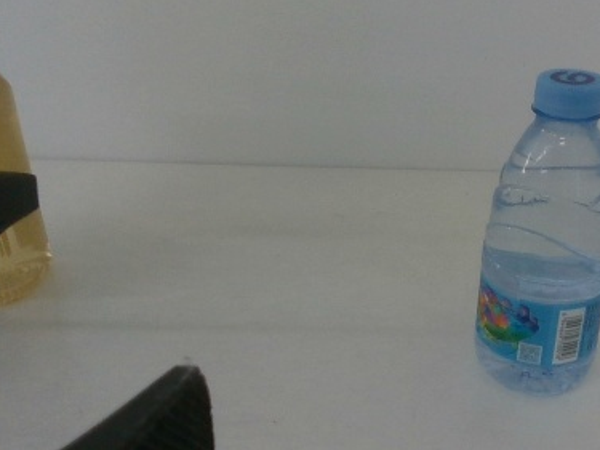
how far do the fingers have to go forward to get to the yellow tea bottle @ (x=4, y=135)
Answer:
30.3 cm
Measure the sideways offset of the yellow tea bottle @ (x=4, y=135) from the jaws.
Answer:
Left by 22.9 cm
